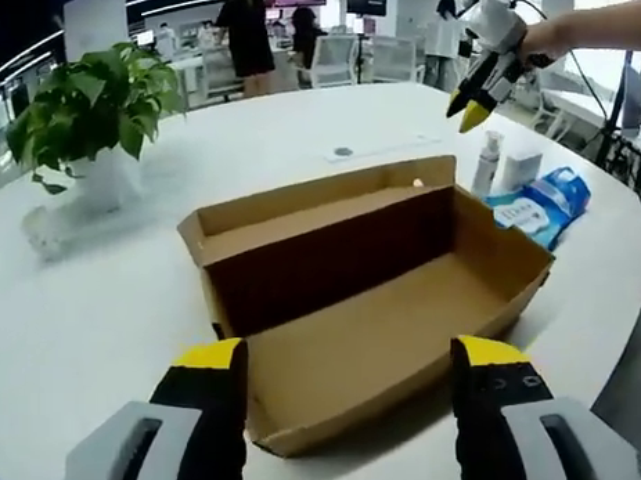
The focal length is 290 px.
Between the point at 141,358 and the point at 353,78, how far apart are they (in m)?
2.902

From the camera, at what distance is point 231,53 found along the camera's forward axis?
2299 mm

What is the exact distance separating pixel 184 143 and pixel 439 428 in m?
0.781

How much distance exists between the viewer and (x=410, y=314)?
0.948 ft

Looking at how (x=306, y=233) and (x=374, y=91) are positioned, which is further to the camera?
(x=374, y=91)

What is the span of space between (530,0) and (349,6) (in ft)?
11.254

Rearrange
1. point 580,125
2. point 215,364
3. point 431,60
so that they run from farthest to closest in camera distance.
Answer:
point 431,60, point 580,125, point 215,364

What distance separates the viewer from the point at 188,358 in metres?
0.096

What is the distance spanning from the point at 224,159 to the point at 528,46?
23.00 inches

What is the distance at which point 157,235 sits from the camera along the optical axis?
405 millimetres

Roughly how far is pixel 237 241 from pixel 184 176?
0.285 metres

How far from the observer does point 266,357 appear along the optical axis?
0.859 feet

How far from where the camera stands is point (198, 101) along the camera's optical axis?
2846mm

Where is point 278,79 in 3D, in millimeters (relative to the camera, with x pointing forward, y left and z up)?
(2650, 461, 1619)

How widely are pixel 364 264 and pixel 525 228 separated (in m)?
0.238

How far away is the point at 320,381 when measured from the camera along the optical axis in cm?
24.3

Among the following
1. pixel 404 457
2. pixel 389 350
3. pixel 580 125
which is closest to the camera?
pixel 404 457

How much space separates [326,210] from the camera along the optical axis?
406 mm

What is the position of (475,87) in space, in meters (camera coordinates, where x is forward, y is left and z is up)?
(0.334, -0.219, 0.216)

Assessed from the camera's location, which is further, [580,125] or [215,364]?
[580,125]

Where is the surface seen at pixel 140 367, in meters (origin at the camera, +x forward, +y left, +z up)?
(0.247, 0.193, -0.138)

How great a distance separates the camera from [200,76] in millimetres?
2669
